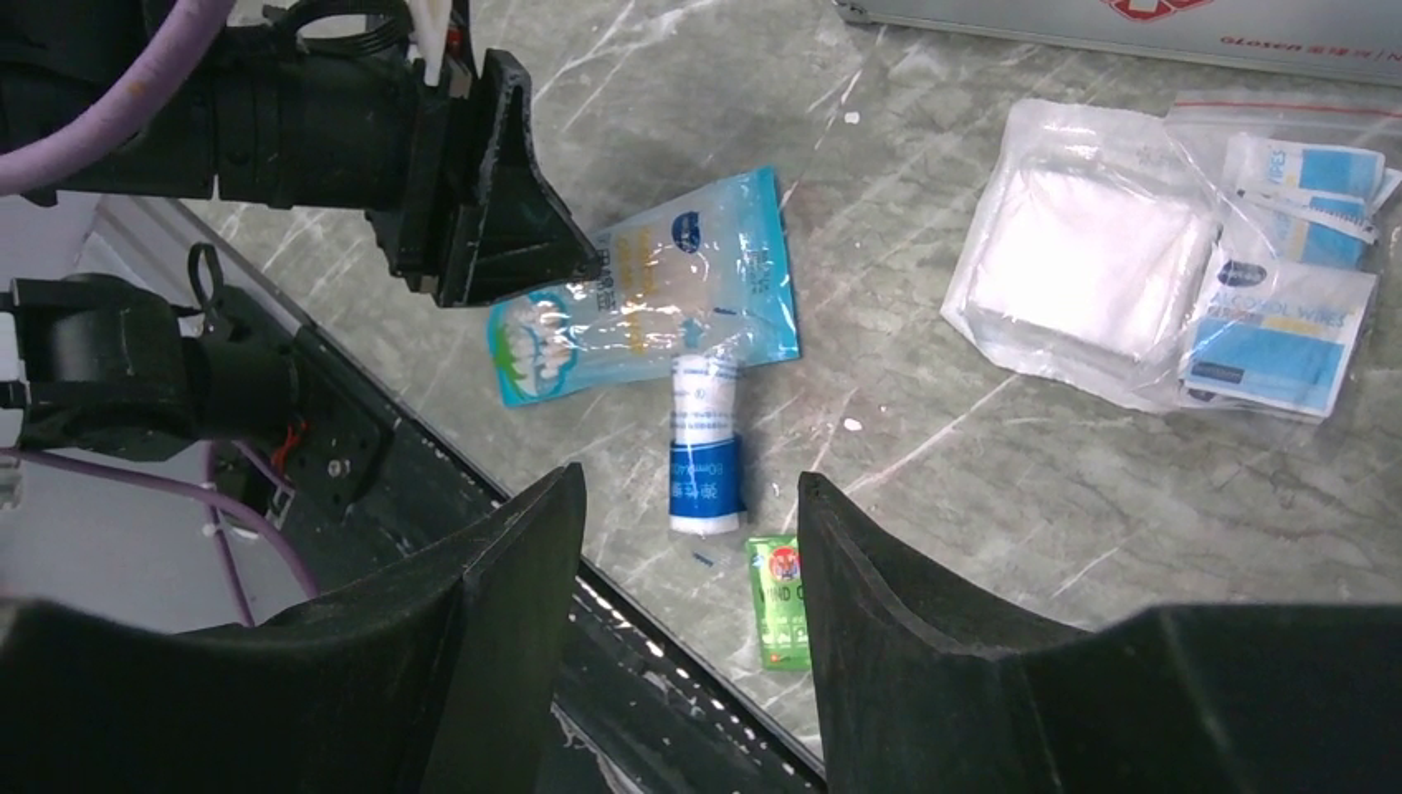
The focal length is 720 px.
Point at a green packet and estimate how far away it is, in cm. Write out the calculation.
Location: (776, 579)
Opposite edges: (771, 536), (786, 669)
Span in pixels = sqrt((786 - 771)**2 + (669 - 536)**2) = 134 px
True span ~ 5.6 cm
Distance = focal length * true span / span in pixels = 720 * 5.6 / 134 = 30.1 cm
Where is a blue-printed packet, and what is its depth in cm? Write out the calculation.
Location: (693, 290)
Opposite edges: (625, 221), (651, 378)
Span in pixels = sqrt((651 - 625)**2 + (378 - 221)**2) = 159 px
True span ~ 8.1 cm
Distance = focal length * true span / span in pixels = 720 * 8.1 / 159 = 36.7 cm
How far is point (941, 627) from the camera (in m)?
0.068
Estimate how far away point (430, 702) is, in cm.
7.1
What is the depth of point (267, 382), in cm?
43.8
